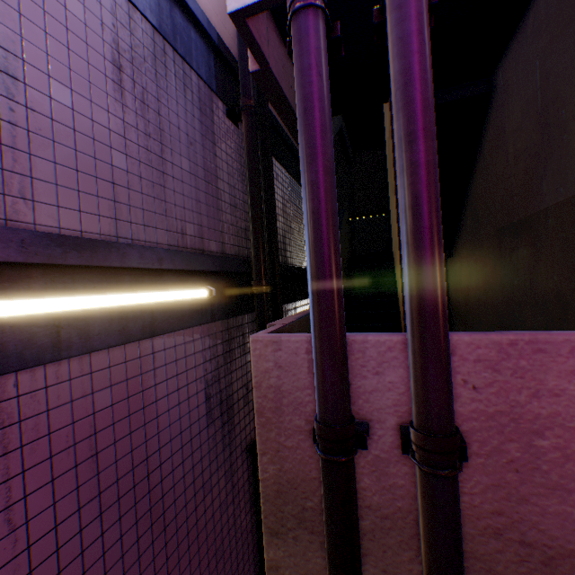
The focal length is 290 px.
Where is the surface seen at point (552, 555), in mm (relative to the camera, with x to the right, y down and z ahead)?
(1543, 1564, 1677)

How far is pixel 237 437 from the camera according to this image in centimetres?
373

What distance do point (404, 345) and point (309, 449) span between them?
105cm

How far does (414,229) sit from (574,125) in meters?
2.34

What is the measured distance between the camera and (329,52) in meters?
1.94

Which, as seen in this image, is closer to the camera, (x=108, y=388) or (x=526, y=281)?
(x=108, y=388)

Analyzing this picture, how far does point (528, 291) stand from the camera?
3453 mm

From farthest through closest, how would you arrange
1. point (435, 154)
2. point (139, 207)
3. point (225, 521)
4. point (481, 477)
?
point (225, 521) > point (139, 207) > point (481, 477) > point (435, 154)

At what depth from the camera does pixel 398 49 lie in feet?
4.86

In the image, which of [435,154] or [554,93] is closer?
[435,154]

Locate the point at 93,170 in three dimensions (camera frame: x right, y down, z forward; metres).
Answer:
(-1.40, -0.85, 2.08)

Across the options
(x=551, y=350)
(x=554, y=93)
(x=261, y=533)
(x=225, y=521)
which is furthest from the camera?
(x=261, y=533)

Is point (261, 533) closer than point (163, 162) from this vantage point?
No

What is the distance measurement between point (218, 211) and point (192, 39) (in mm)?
1936

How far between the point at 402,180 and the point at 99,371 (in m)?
2.31

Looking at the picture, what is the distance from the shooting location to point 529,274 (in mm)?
3404

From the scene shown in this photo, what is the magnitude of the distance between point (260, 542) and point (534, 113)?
614 centimetres

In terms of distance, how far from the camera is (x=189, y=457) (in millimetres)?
2842

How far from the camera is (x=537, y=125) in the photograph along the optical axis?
3031 mm

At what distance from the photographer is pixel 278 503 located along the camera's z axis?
2.23 meters

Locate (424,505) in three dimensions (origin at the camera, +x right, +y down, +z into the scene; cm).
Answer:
(72, 115, 151)

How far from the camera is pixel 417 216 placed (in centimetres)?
146

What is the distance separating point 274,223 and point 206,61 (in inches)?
85.4
